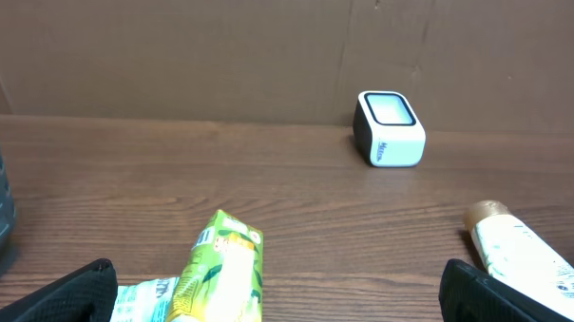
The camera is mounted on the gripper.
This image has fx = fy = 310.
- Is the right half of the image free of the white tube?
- no
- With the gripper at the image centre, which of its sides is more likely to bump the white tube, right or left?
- right
